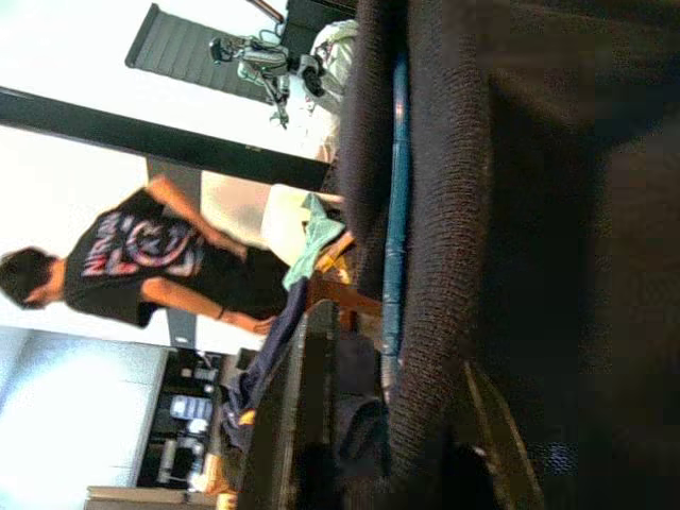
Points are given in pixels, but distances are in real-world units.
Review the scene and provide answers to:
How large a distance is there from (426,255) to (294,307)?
0.770 metres

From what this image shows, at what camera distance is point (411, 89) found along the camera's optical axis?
0.306 feet

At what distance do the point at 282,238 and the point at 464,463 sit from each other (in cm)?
102.2

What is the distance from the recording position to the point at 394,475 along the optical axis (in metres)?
0.065

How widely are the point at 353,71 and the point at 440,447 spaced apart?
0.088 meters

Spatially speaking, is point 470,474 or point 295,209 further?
point 295,209

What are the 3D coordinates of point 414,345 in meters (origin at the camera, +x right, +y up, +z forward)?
(0.011, -0.014, 0.067)

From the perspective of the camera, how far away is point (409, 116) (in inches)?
3.76

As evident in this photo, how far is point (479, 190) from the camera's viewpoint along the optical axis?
69mm

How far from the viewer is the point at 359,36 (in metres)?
0.105

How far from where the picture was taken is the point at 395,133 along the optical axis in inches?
4.10

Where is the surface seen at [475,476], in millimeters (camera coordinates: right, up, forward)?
(19, -33, 64)

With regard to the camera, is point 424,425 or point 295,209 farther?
point 295,209

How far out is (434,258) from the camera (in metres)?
0.068

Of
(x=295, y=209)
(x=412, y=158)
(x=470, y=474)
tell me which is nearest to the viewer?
(x=470, y=474)

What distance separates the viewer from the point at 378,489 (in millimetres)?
65

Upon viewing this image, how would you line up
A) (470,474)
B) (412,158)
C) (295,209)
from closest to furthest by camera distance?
(470,474)
(412,158)
(295,209)

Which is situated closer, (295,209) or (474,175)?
(474,175)

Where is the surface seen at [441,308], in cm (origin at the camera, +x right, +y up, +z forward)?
(1.5, -0.8, 6.6)

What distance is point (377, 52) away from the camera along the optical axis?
0.102 metres

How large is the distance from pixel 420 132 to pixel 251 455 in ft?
0.211
